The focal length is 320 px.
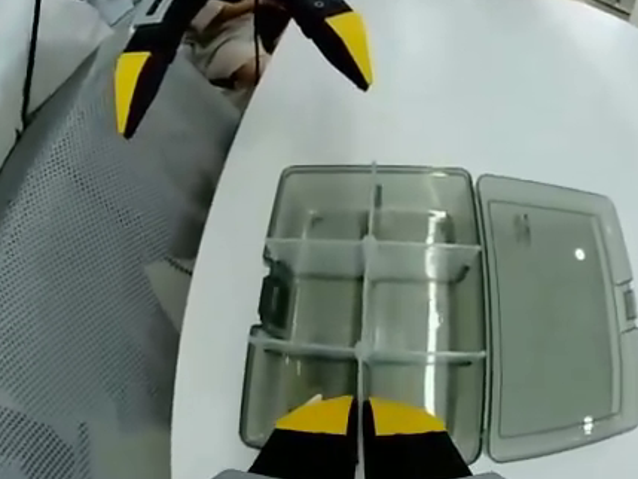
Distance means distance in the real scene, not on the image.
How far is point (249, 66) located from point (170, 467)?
1.06 m

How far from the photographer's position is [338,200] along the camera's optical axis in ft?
0.70

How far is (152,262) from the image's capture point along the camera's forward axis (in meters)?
0.23

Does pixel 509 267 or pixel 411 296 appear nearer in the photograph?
pixel 509 267

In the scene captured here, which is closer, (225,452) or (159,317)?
(225,452)

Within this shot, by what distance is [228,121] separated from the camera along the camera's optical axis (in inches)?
11.73

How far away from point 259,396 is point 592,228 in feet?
0.77

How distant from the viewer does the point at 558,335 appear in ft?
0.45

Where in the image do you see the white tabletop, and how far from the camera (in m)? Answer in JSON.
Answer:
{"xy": [509, 73], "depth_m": 0.270}

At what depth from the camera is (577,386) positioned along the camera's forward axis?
0.12 metres

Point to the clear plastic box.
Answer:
(317, 298)

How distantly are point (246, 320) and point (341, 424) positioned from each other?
5.30 inches

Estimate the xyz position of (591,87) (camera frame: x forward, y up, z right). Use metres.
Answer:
(0.246, 0.202, 0.327)

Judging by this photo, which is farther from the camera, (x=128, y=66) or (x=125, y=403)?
(x=125, y=403)

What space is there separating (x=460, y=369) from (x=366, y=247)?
9.1 cm

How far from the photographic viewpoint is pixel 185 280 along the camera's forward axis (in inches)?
9.87

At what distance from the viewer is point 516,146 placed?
0.736ft

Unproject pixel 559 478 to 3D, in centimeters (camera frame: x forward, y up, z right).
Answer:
(11.0, -15.3, 14.8)

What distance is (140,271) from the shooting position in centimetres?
22.2
